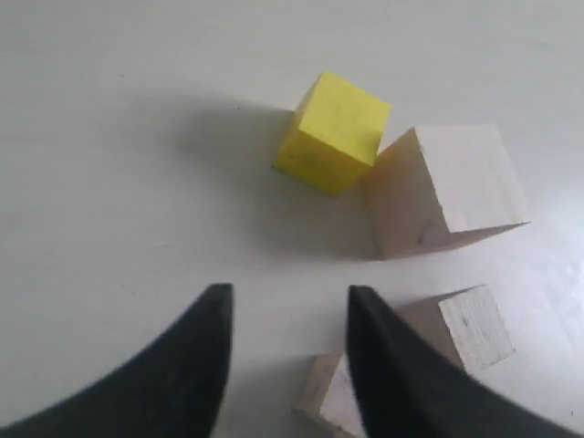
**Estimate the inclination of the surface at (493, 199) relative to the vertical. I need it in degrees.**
89

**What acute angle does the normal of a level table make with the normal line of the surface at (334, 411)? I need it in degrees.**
2

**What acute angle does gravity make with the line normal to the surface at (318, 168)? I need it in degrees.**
89

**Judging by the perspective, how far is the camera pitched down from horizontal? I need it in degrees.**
60

